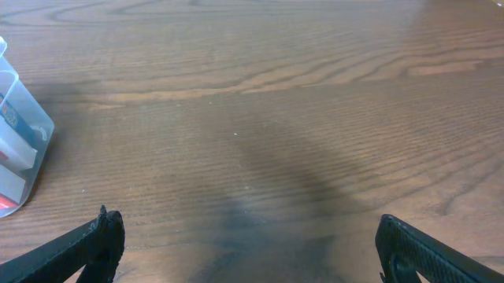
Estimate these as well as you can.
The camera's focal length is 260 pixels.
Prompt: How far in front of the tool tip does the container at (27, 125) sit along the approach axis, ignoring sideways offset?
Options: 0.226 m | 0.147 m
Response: 0.147 m

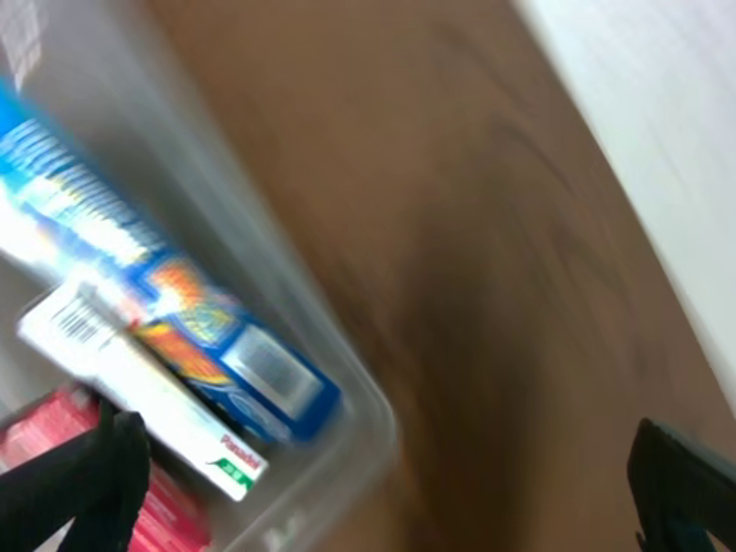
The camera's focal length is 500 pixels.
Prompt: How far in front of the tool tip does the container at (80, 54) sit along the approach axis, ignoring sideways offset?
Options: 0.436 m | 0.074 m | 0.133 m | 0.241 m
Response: 0.241 m

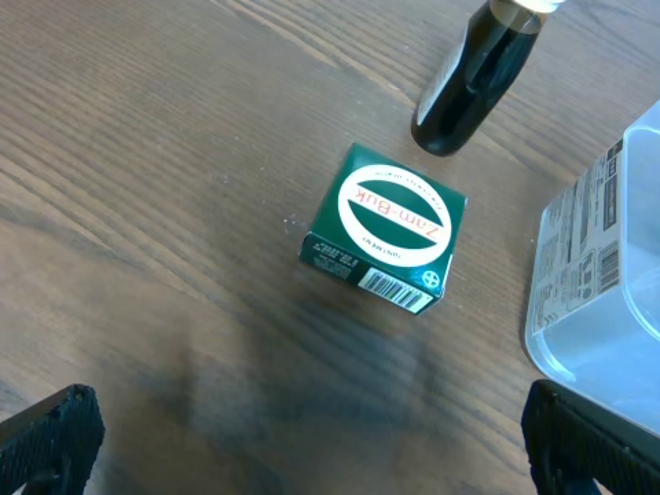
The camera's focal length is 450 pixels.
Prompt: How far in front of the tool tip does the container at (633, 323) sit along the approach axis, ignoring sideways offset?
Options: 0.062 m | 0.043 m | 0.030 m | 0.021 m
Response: 0.062 m

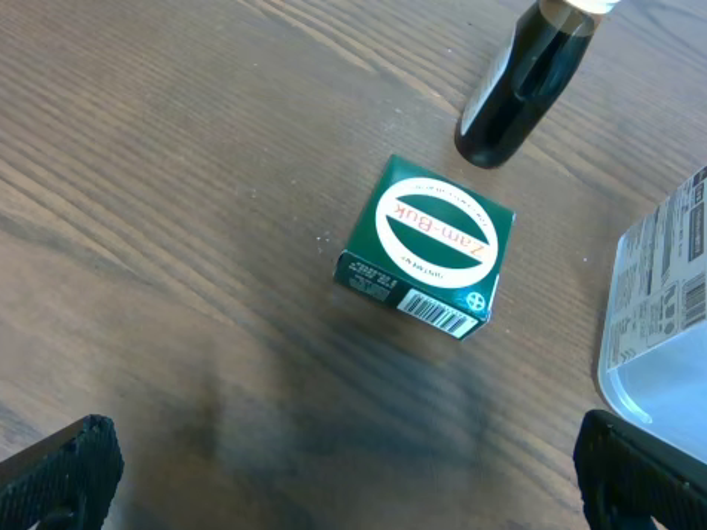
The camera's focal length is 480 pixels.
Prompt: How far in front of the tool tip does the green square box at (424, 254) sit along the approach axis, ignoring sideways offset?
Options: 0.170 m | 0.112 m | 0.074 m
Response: 0.112 m

